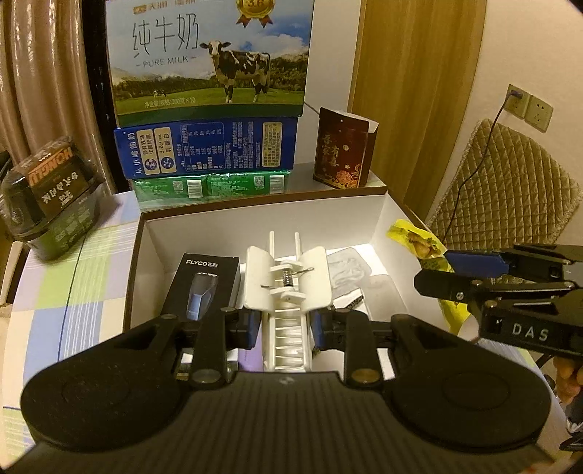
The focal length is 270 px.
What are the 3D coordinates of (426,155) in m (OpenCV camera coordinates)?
(0.472, -0.260, 0.807)

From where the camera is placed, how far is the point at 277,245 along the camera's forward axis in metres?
0.40

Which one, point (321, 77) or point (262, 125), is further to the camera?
point (321, 77)

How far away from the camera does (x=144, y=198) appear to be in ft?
1.36

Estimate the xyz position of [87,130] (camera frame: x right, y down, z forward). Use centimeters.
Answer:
(-98.0, -49.9, 100.4)

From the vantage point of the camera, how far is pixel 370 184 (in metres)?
0.60

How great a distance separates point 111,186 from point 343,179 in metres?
1.32

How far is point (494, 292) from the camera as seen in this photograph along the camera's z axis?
0.12 meters

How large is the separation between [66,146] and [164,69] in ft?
0.74

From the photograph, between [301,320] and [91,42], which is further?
[91,42]

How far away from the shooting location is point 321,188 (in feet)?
1.89

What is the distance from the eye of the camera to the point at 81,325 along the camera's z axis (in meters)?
0.29

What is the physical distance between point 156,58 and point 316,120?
35.7 cm

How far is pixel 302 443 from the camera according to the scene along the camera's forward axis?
0.131 ft

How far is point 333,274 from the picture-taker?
371 millimetres

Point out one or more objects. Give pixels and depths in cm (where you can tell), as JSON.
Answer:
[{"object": "checked tablecloth", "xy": [62, 284], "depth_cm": 33.5}, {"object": "padded chair", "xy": [510, 190], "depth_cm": 60.6}, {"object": "black shaver box", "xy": [204, 284], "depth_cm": 32.1}, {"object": "yellow packet", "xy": [412, 237], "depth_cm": 19.7}, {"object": "dark packaged tub", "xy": [51, 197]}, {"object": "open brown box", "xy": [262, 213], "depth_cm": 35.4}]

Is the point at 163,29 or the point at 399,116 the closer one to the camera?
the point at 163,29

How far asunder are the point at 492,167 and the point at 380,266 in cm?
60.4
